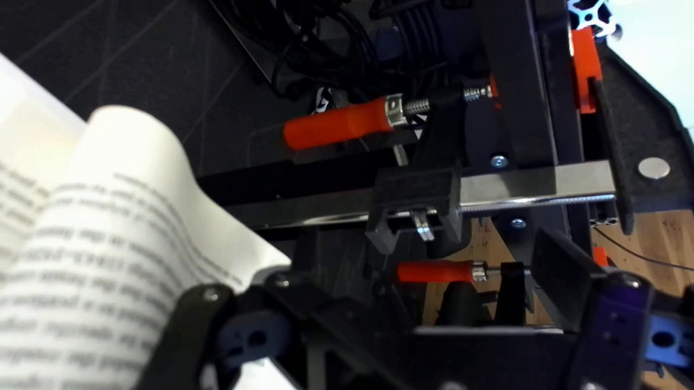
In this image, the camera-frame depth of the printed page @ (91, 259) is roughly 9.6cm.
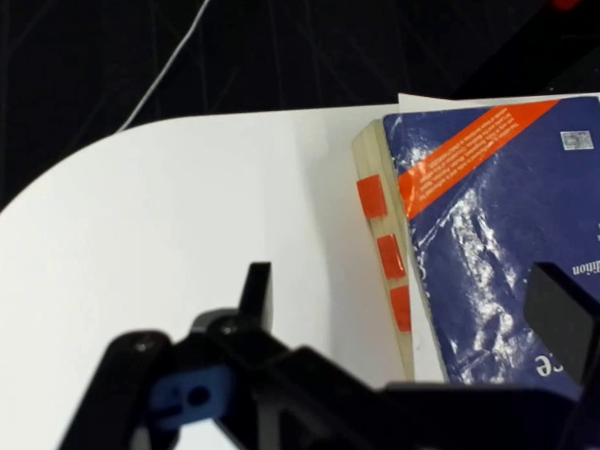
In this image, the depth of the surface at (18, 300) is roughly 26.1cm.
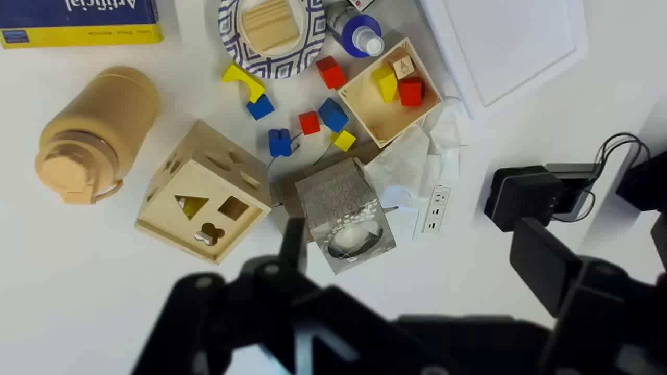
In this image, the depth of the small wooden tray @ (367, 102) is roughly 66.7cm.
